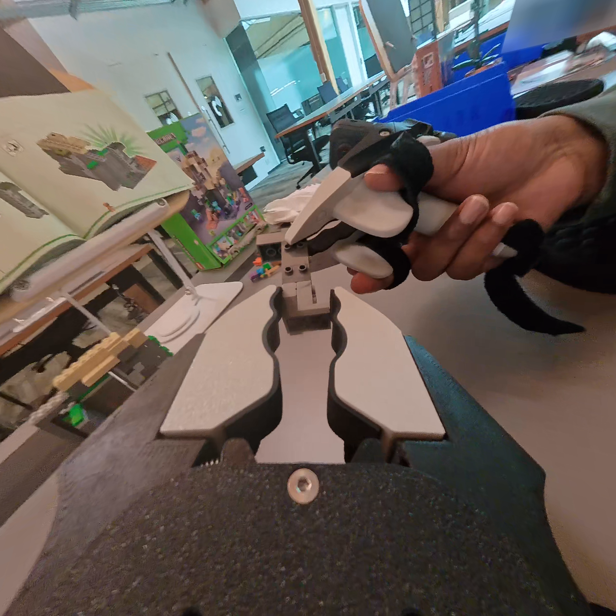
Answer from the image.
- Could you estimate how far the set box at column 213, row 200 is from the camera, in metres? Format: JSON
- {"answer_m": 0.560}
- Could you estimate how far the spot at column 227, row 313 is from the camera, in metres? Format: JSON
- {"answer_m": 0.103}
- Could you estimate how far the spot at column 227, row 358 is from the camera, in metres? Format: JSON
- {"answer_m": 0.083}
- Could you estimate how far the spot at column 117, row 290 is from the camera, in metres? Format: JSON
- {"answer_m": 1.437}
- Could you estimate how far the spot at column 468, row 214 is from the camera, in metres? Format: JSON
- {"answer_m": 0.152}
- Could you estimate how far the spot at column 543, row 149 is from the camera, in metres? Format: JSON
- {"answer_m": 0.152}
